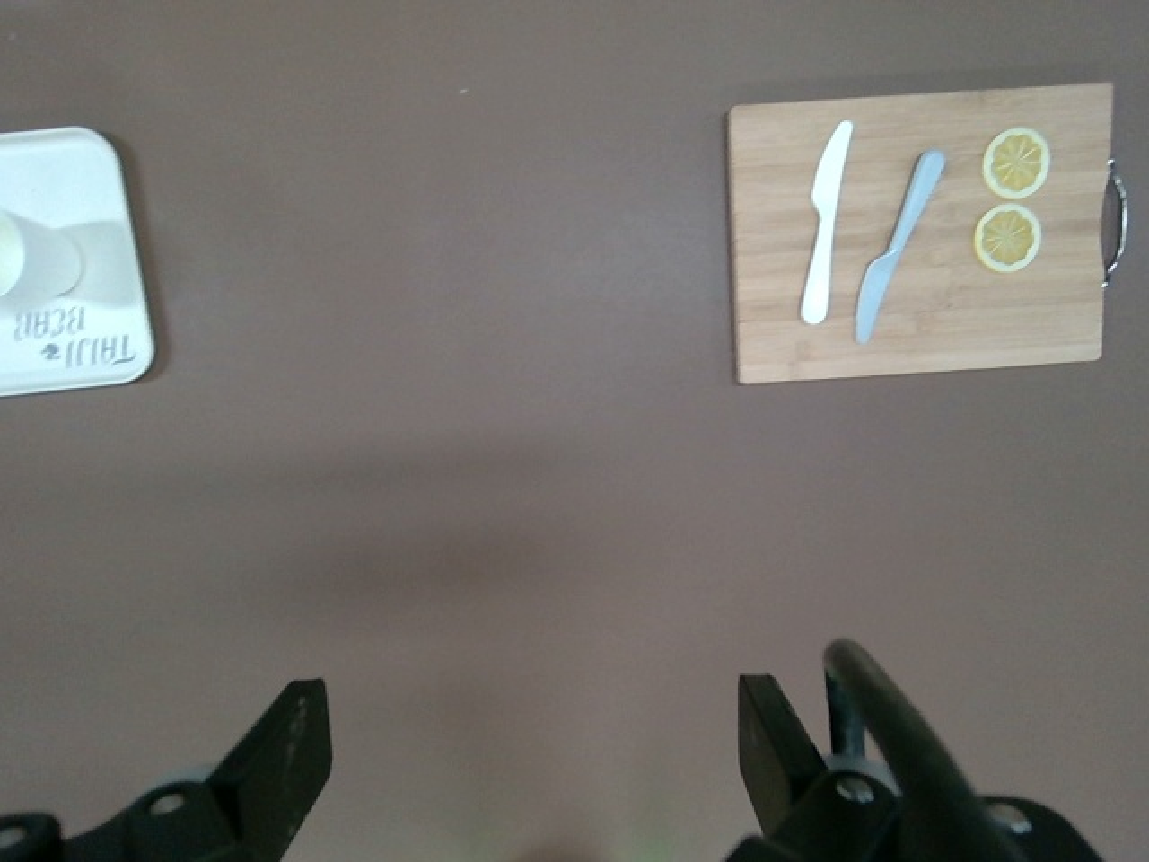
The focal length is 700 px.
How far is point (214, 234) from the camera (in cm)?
61.2
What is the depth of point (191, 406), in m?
0.631
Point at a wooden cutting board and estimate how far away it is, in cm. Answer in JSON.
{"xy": [952, 315], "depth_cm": 61.3}
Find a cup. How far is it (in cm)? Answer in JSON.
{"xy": [42, 264], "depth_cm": 59.0}
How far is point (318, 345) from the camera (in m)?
0.625
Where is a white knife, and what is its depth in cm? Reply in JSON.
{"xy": [828, 180], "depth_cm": 59.5}
